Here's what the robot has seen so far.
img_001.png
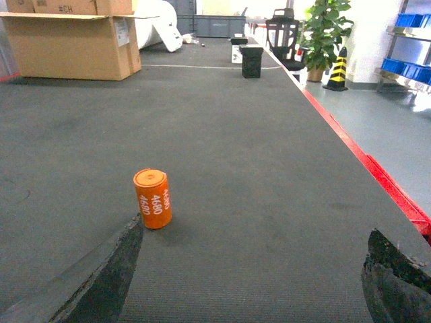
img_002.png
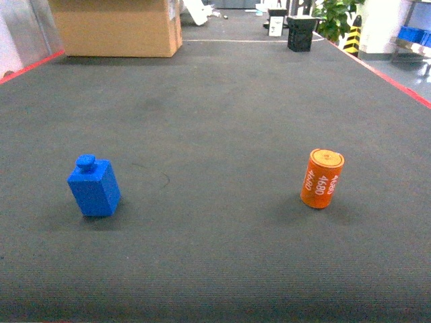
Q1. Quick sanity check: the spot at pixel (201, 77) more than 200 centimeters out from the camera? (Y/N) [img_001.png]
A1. N

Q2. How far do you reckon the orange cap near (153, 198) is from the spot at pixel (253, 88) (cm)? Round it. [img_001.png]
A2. 85 centimeters

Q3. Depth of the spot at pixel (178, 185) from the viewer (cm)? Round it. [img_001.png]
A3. 50 centimeters

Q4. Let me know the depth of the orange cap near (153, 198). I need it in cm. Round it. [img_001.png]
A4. 37 centimeters

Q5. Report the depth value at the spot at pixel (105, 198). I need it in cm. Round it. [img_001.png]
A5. 46 centimeters

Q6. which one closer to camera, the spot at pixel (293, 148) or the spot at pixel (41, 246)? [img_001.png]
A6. The spot at pixel (41, 246)

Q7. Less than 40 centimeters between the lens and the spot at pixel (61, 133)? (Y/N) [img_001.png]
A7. N

